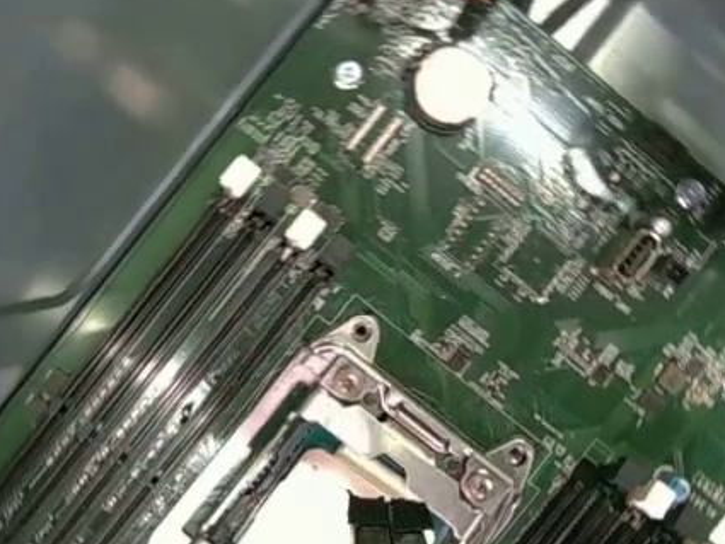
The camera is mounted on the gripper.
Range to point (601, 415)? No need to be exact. About 19 centimeters.
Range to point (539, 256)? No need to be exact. About 19 centimeters.
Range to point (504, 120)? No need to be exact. About 19 centimeters.
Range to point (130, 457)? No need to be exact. About 18 centimeters.
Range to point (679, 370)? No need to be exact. About 19 centimeters.
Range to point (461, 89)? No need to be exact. About 18 centimeters.
